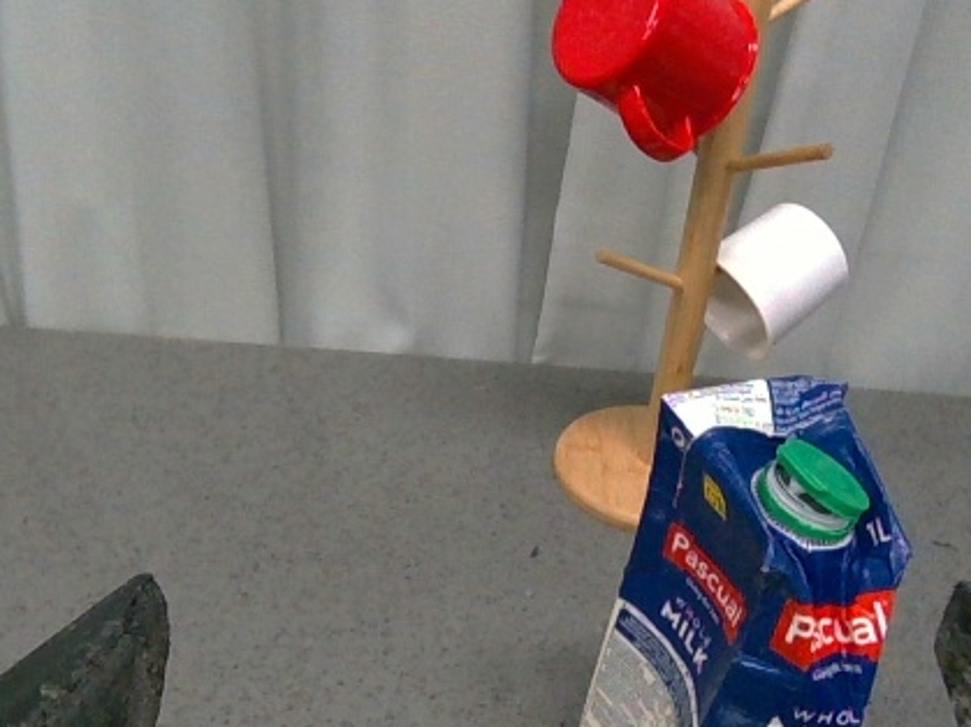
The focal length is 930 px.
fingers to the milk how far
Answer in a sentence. Right now, the milk is 19.2 centimetres from the gripper tips.
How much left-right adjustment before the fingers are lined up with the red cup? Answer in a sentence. The left-right offset of the red cup with respect to the end effector is 7.3 centimetres to the right.
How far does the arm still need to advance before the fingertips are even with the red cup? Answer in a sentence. Looking down the gripper's axis, the fingertips are behind the red cup by 34.8 centimetres.
